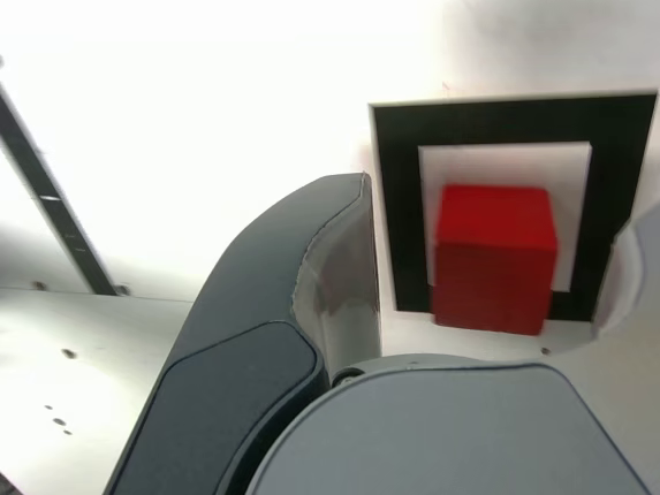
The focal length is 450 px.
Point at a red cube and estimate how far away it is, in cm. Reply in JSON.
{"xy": [495, 253], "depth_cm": 15.0}
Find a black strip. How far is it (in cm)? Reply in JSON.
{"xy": [46, 196], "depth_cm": 23.6}
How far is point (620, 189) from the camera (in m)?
0.17
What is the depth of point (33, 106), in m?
0.20
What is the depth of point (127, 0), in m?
0.17
